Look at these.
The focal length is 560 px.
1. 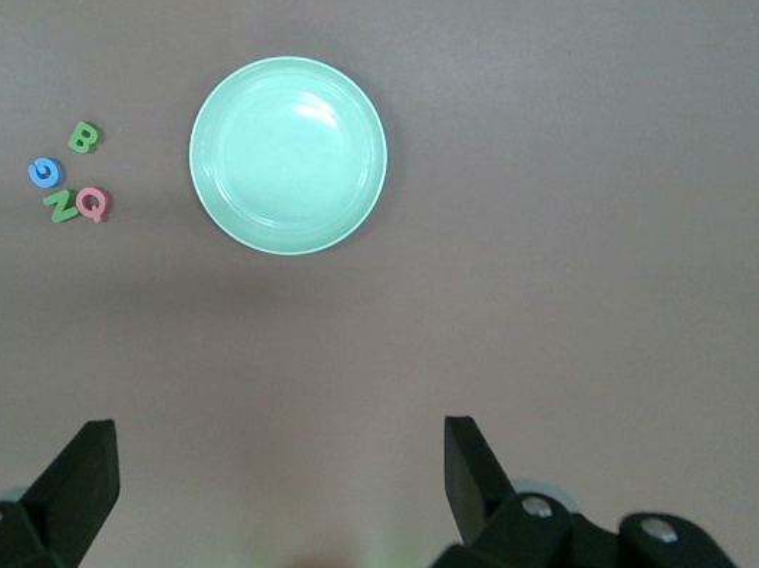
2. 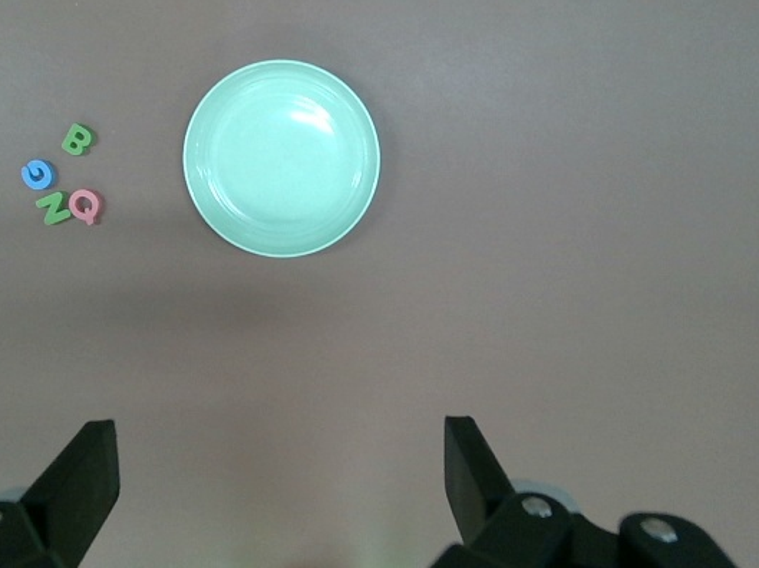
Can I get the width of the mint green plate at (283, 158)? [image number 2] Approximately 0.198 meters
